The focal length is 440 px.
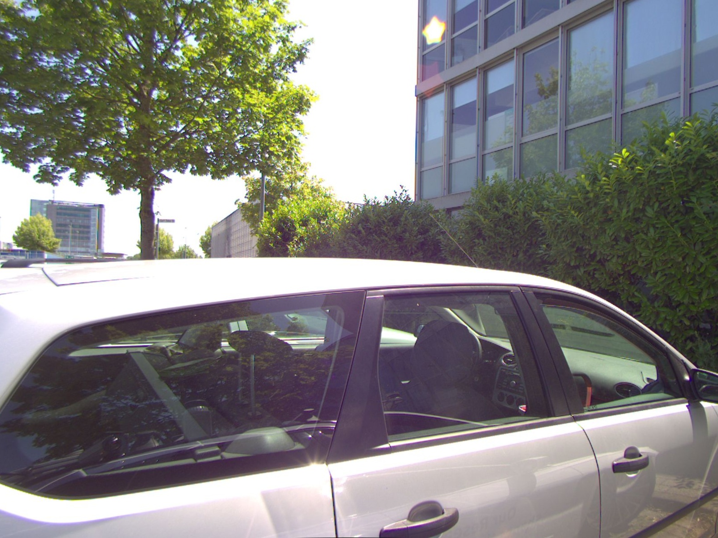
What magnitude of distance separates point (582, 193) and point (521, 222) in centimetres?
163

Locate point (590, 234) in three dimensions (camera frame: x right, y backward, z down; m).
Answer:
(2.81, -5.40, -0.40)

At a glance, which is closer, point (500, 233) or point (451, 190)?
point (500, 233)

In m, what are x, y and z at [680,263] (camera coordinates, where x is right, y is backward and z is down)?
(3.30, -4.58, -0.06)

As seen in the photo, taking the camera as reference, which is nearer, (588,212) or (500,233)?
(588,212)

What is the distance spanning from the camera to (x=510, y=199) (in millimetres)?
7072

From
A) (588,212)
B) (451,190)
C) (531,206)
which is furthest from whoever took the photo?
(451,190)

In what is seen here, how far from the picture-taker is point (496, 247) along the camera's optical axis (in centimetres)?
725

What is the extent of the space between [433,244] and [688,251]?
15.9 feet

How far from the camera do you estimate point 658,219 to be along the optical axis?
4.71 meters

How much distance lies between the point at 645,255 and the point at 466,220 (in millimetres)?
3475

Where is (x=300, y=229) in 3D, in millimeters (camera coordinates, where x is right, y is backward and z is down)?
(-1544, -11736, -1009)

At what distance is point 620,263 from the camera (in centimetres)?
542

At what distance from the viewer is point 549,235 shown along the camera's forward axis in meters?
5.83

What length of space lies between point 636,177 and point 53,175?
1155 cm

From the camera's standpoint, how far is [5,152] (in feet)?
28.6

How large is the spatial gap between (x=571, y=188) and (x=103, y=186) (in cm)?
1073

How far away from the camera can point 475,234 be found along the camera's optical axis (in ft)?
25.6

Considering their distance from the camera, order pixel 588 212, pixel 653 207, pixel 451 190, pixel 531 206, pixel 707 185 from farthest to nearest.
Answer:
pixel 451 190, pixel 531 206, pixel 588 212, pixel 653 207, pixel 707 185

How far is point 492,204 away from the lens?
25.5 feet

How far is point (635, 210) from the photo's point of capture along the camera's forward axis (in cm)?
496

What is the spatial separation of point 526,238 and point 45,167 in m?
10.4

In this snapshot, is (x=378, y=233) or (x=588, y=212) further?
(x=378, y=233)
